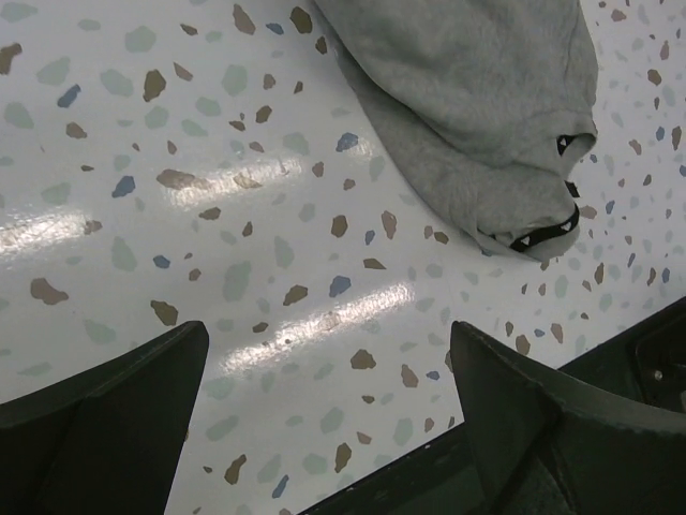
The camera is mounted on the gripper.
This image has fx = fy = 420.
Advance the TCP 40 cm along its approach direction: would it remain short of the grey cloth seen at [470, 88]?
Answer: no
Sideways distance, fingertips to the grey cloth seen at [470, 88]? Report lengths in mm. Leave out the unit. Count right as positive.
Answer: +98
